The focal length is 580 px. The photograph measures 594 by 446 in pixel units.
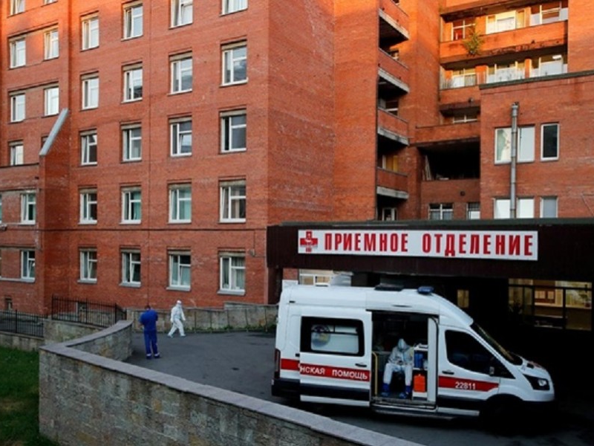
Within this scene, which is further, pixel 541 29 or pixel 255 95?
pixel 541 29

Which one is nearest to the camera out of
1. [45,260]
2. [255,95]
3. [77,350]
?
[77,350]

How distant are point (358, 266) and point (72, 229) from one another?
22.8m

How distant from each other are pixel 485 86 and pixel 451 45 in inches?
526

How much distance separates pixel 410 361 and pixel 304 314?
7.47 feet

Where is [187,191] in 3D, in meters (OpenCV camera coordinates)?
(-5.38, -1.55, 28.61)

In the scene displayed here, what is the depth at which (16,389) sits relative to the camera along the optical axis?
666 inches

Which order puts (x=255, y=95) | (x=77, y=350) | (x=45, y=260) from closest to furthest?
1. (x=77, y=350)
2. (x=255, y=95)
3. (x=45, y=260)

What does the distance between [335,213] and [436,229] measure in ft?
58.9

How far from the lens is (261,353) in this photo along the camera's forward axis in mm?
17929

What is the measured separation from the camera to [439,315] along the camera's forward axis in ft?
36.7

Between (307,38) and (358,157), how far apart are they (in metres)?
6.59

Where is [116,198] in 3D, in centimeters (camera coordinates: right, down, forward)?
(-958, -128, 3091)

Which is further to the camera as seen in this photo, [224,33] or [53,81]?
[53,81]

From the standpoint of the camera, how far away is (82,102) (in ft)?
107

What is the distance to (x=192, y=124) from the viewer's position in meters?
28.3

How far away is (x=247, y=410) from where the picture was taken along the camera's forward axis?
27.7 feet

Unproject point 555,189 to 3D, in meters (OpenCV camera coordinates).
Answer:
(10.93, -1.43, 24.57)

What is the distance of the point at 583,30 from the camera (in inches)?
1252

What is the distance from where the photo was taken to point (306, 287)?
40.2ft

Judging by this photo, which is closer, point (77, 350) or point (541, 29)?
point (77, 350)

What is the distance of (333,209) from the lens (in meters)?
31.2

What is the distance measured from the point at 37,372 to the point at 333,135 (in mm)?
18795
